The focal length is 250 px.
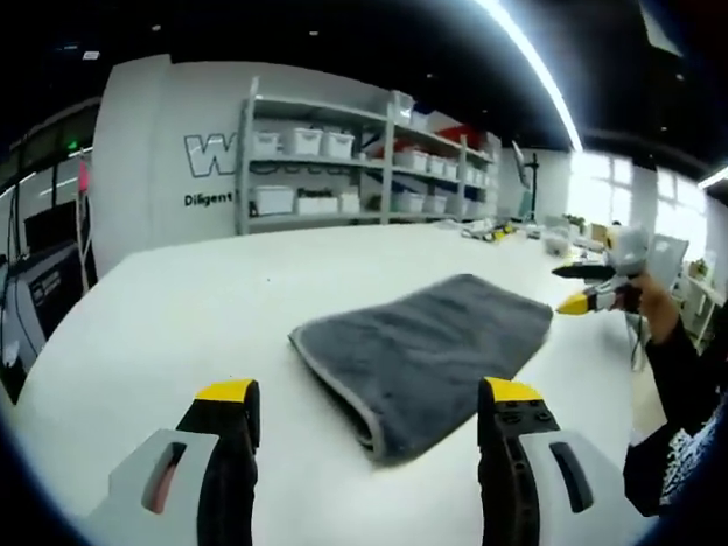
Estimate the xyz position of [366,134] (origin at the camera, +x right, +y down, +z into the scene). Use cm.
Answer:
(3.5, -170.2, 272.3)

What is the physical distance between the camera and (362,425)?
0.549 ft

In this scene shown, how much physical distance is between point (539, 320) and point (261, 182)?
2.554 m

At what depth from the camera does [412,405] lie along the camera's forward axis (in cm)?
16.9

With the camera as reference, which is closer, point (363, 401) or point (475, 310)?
point (363, 401)

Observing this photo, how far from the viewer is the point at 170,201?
5.765 ft

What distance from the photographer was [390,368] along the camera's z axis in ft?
0.678

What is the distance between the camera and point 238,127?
1.947m

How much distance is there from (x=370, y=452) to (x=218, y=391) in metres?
0.116

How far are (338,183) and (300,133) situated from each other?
102.9 cm

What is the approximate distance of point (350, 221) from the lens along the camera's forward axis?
2908 mm

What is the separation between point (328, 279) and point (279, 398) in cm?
31.1

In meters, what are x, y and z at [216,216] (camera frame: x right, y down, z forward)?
(-1.471, -0.564, 2.116)

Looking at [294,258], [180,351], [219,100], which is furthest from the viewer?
[219,100]

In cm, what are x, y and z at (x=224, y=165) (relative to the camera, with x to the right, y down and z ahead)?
(-137.8, -106.5, 200.4)

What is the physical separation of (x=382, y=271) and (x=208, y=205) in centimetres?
225.4

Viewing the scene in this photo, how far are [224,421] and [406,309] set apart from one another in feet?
0.872

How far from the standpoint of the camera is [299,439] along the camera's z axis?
15.0cm

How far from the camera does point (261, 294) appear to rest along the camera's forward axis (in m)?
0.400

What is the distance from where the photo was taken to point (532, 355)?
0.805ft

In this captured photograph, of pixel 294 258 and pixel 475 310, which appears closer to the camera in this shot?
pixel 475 310

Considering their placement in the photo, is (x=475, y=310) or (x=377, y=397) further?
(x=475, y=310)

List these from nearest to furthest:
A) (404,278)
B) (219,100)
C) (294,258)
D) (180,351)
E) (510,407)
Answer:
(510,407), (180,351), (404,278), (294,258), (219,100)
